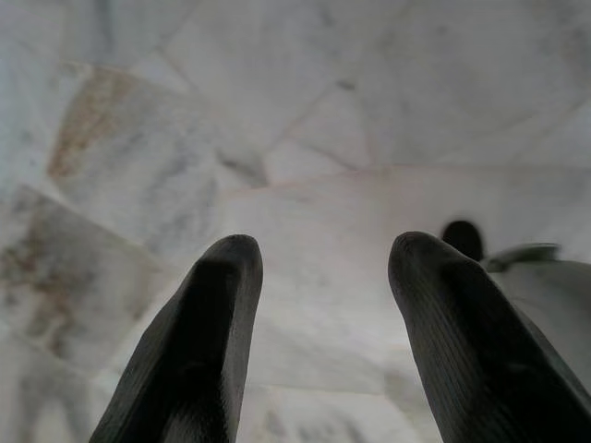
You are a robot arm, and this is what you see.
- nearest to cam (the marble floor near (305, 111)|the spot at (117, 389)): the spot at (117, 389)
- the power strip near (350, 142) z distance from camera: no power strip visible
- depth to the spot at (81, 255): 853 mm
